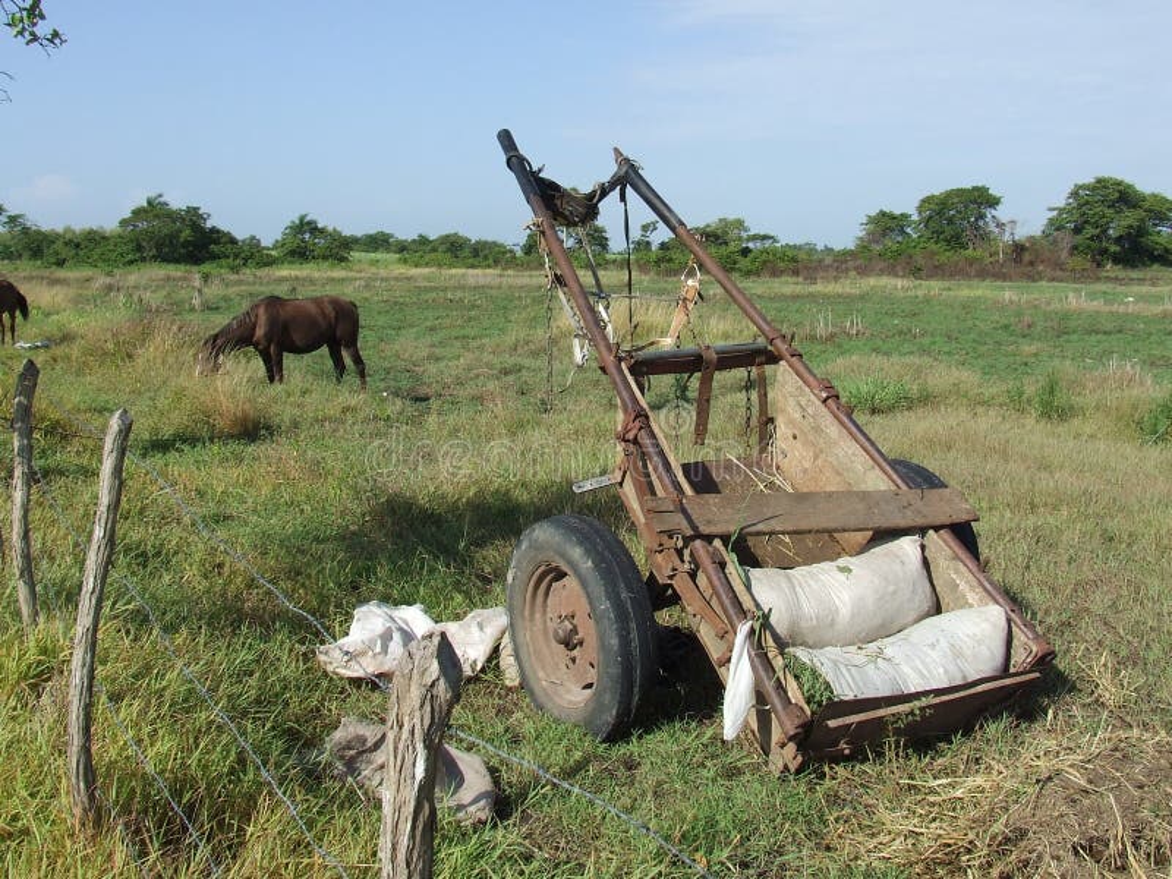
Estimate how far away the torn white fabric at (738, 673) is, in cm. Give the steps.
Endpoints: (749, 620), (733, 740)
Real size ≈ 37.5 cm
Size in the image = sqrt((749 - 733)^2 + (740 - 620)^2) = 121 px
Focal length ≈ 920 px
Depth = focal length * real size / size in the image = 920 * 37.5 / 121 = 285.1 cm
